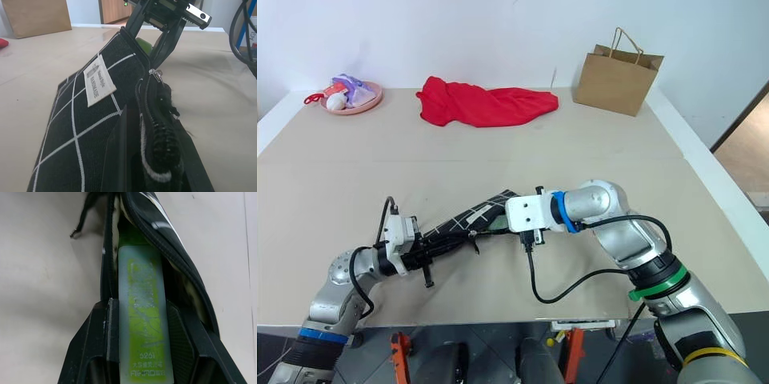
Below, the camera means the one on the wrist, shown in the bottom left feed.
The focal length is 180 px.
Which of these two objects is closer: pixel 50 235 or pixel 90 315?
pixel 90 315

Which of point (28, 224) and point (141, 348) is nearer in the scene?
point (141, 348)

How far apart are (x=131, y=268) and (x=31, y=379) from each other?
0.100 meters

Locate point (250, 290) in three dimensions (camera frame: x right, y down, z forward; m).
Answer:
(0.199, 0.004, 0.292)

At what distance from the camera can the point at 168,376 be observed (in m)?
0.075

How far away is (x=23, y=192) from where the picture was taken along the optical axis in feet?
0.446

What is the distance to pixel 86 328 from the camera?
0.069m

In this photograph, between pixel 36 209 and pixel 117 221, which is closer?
pixel 117 221

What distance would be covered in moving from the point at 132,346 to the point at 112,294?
0.093ft

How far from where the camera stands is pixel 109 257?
0.303 feet

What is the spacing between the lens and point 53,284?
134mm

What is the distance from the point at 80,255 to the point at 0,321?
7.6cm

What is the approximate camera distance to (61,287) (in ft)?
0.447

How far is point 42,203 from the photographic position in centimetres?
14.2

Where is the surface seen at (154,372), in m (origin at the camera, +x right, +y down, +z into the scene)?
(0.011, 0.036, 0.075)

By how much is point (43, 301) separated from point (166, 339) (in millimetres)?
95

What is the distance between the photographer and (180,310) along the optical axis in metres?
0.076

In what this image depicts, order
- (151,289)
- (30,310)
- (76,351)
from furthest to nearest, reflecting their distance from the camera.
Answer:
(30,310) > (151,289) > (76,351)

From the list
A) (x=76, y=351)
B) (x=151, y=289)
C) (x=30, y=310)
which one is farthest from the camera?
(x=30, y=310)

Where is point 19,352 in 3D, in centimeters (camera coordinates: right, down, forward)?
(-7.3, 4.3, 11.4)

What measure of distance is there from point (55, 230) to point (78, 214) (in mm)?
28

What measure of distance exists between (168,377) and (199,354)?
0.024m

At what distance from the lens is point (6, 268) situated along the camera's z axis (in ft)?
0.394
